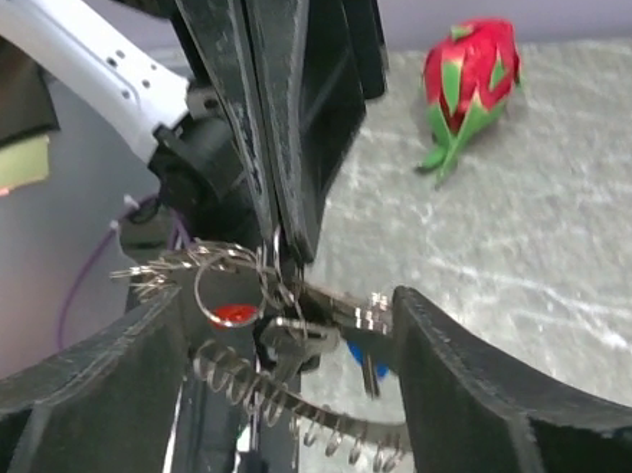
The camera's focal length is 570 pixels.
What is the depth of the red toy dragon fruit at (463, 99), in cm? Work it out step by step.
Actual size ≈ 7.9 cm
Edges: (427, 98), (506, 101)
Size in the image = sqrt((506 - 427)^2 + (101 - 98)^2) = 79 px
Distance = focal length * actual size / size in the image = 570 * 7.9 / 79 = 57.0 cm
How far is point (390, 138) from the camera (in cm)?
62.5
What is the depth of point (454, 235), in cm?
54.4
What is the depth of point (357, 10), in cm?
19.0
